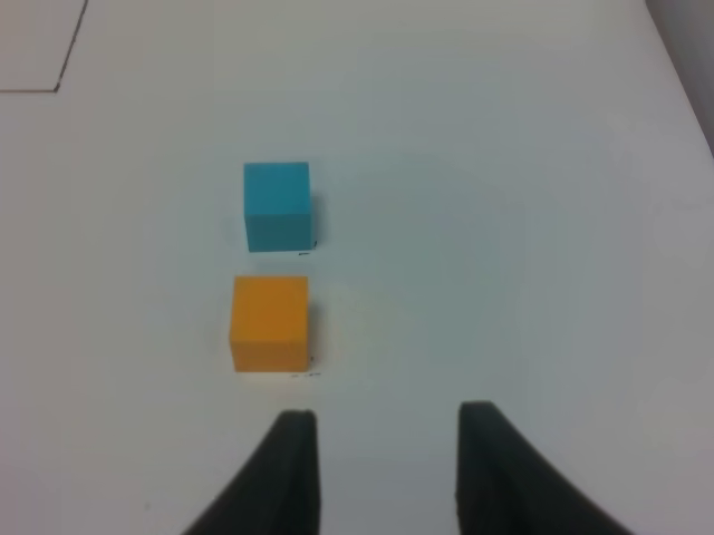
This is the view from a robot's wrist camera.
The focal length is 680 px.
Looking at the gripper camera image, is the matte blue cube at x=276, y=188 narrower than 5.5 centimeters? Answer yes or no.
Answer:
Yes.
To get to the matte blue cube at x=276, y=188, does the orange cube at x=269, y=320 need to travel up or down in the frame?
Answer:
Up.
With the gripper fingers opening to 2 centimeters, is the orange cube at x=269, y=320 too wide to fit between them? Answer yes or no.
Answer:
Yes.
